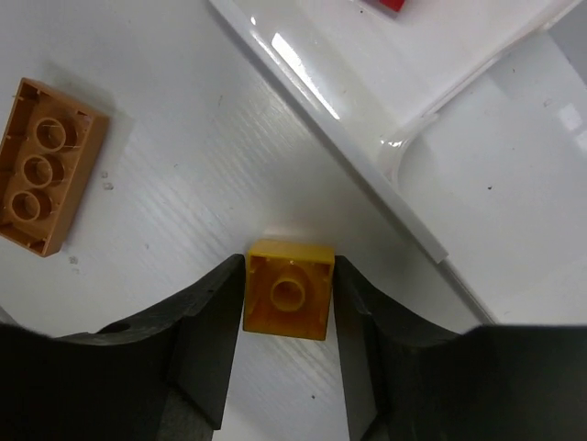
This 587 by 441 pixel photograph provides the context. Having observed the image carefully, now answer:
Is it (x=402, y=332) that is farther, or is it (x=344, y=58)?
(x=344, y=58)

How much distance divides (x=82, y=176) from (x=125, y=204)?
0.064 feet

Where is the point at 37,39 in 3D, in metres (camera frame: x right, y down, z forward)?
(-0.106, -0.072, 0.143)

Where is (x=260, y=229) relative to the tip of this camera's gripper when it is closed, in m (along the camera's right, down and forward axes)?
(-0.011, -0.014, 0.001)

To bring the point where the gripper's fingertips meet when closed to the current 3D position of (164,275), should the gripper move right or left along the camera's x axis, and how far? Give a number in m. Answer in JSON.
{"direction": "left", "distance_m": 0.054}

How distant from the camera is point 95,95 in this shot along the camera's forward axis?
0.477 feet

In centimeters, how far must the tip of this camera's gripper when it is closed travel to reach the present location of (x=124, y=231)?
7.3

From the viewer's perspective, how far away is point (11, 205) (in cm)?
14.4

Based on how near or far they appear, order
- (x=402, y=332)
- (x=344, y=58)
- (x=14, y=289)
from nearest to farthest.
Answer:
(x=402, y=332), (x=344, y=58), (x=14, y=289)

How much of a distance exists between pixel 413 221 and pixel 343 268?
0.04m

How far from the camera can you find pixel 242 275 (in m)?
0.13

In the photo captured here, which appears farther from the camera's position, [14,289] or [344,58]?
[14,289]

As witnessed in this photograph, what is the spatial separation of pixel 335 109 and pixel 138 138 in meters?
0.08

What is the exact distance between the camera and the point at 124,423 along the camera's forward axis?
0.176 ft

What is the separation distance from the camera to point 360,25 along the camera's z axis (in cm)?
13.2

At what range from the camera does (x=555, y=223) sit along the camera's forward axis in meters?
0.14

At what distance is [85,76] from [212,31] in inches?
2.19

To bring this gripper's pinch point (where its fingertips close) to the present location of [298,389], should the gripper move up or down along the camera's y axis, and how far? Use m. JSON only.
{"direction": "down", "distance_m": 0.059}

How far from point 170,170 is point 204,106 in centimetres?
3.0

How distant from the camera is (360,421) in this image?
7.5 centimetres

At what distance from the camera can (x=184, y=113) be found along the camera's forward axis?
0.14 metres

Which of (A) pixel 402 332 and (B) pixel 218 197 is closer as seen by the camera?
(A) pixel 402 332

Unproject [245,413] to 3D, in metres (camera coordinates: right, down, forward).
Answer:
(-0.026, 0.092, 0.168)

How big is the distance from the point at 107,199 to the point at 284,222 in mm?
77

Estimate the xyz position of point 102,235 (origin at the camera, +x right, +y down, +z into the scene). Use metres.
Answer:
(-0.087, 0.008, 0.157)

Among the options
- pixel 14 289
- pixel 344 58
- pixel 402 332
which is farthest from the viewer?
pixel 14 289

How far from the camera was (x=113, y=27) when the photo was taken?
0.14 m
